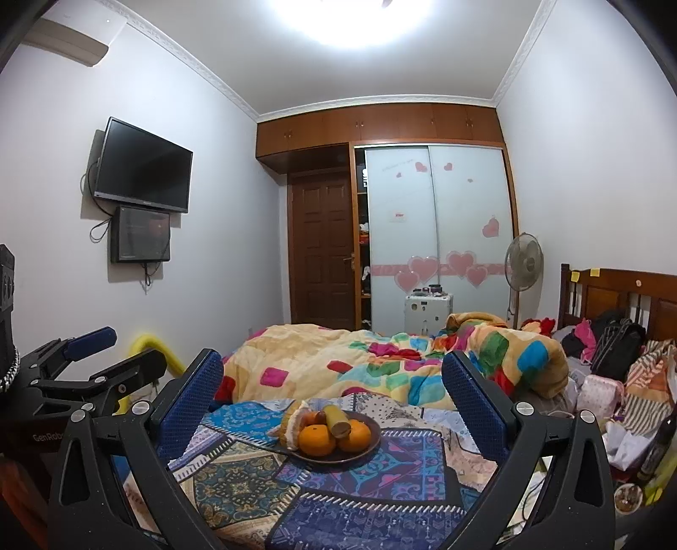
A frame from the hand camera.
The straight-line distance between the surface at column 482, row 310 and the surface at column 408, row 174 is 141 centimetres.
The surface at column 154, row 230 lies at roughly 122 centimetres from the camera.
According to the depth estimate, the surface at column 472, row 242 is 207 centimetres from the camera.
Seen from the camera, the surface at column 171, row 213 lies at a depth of 143 centimetres.
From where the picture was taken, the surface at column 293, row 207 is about 309 centimetres away.
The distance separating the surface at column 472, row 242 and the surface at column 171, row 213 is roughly 238 centimetres.
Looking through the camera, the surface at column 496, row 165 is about 195 centimetres away.
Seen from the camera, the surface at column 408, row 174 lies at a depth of 219 centimetres.
